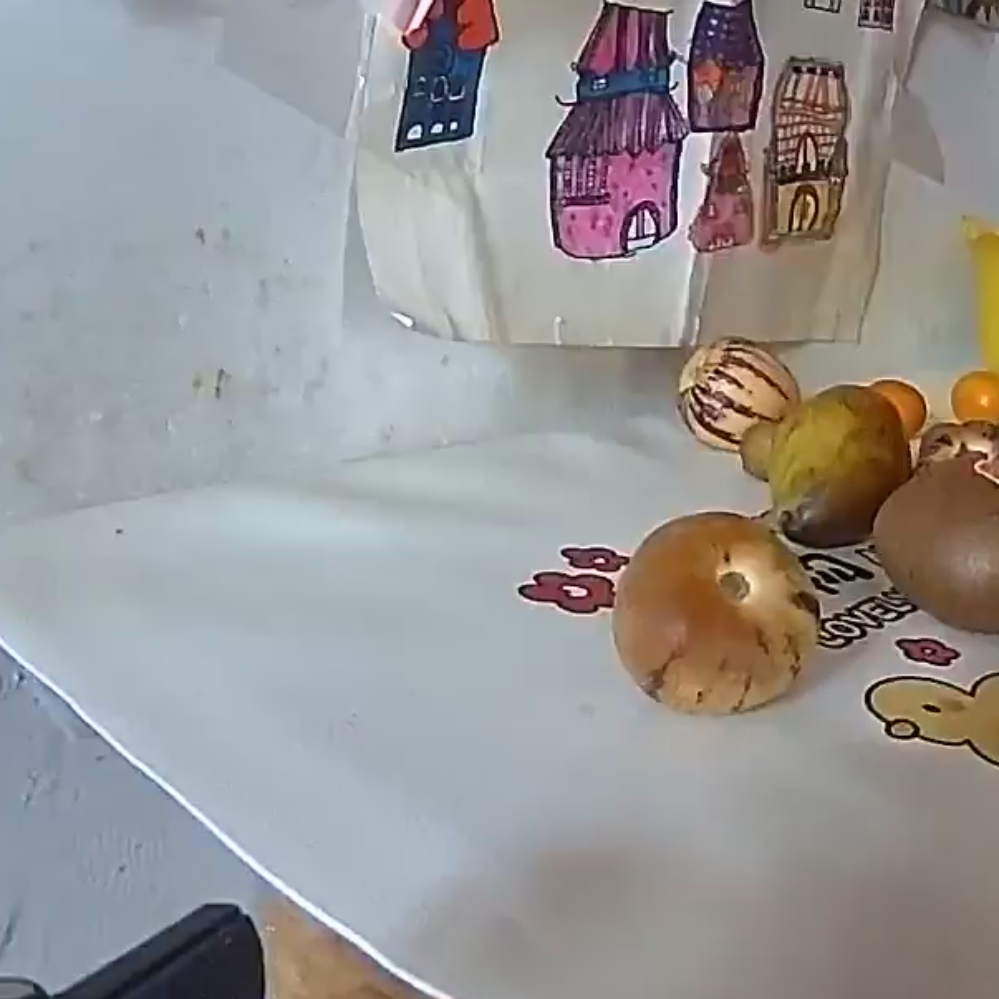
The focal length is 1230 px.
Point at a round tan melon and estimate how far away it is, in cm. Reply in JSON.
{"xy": [714, 615], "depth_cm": 28.2}
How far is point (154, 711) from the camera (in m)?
0.268
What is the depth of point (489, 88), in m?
0.438
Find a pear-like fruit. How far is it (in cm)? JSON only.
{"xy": [844, 461], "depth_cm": 41.8}
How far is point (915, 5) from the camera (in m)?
0.633
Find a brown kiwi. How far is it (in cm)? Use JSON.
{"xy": [976, 549], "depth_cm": 36.2}
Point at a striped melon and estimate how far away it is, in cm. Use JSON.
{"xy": [736, 391], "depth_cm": 51.8}
